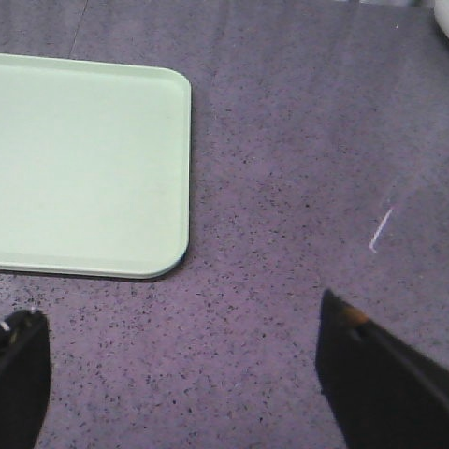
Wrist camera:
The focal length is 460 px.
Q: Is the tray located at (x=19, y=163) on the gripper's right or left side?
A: left
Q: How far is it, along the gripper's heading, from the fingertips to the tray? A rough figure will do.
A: 281 mm
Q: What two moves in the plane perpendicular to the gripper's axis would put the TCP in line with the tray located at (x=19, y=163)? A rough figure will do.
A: 133 mm to the left, 26 mm down
